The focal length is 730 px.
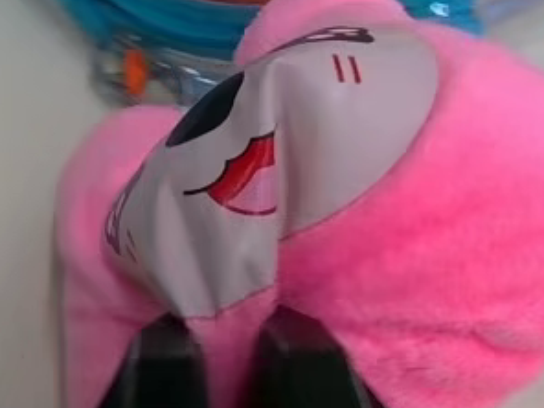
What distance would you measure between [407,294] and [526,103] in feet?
0.09

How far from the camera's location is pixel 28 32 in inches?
7.35

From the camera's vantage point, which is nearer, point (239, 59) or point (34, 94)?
point (239, 59)

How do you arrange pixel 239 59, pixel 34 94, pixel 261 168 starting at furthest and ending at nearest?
pixel 34 94, pixel 239 59, pixel 261 168

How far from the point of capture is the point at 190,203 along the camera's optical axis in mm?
91

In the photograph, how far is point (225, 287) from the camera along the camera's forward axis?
0.289 ft

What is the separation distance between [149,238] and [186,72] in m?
0.09

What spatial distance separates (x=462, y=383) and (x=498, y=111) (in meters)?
0.04

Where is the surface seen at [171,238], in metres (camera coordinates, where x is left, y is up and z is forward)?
(0.013, -0.004, 0.091)

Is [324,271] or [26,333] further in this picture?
[26,333]

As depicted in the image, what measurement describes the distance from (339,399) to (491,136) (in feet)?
0.13

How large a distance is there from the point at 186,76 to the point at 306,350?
108 millimetres

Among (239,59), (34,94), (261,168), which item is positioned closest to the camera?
(261,168)

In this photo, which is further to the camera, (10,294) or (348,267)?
(10,294)

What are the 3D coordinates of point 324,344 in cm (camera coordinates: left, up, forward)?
(-0.6, -1.6, 8.3)

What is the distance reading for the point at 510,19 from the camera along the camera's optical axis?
0.19m

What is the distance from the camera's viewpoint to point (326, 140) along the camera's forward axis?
89mm

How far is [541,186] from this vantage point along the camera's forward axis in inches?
3.75

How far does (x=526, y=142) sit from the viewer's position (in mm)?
95

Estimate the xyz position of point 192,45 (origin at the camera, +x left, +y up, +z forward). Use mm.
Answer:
(20, 38, 177)

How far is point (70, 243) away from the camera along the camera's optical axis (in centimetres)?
12.1

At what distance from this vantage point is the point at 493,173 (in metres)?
0.09
